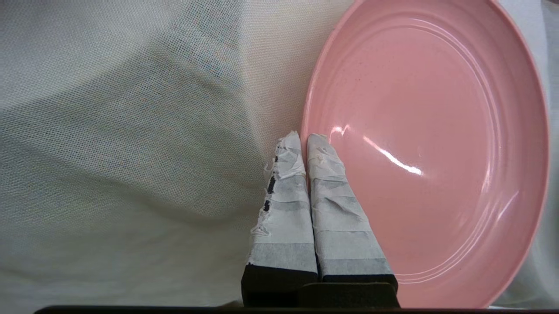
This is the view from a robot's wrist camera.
Estimate the true distance between the pink plate at (427,148) and the spot at pixel (479,152).
Answer:
1.9 inches.
the depth at the spot at pixel (406,219)?
Answer:
7.4 inches.
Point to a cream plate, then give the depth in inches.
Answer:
There isn't a cream plate in this view.
